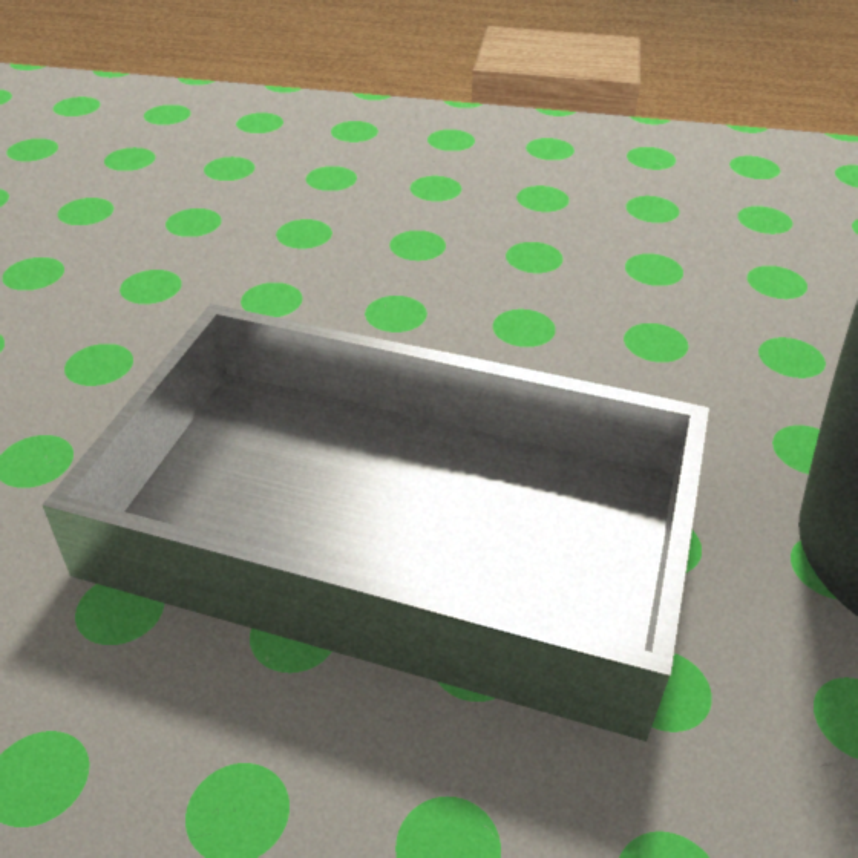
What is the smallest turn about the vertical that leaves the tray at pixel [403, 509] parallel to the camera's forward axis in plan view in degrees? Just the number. 73
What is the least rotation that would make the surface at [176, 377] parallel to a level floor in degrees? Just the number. 89
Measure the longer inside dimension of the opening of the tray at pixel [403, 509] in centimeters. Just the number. 16.0
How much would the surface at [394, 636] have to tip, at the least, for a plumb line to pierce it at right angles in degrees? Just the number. 90
